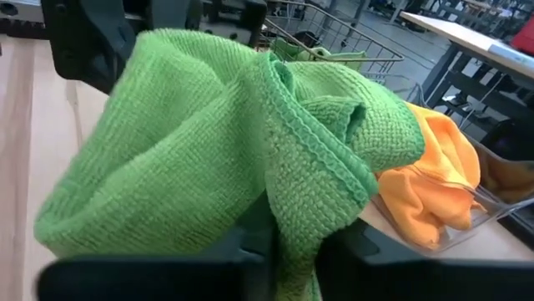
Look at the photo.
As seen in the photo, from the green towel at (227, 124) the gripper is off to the right.
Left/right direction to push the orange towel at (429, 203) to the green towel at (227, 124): left.
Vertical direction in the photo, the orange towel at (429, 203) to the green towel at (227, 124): up.
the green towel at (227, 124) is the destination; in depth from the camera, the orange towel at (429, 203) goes closer
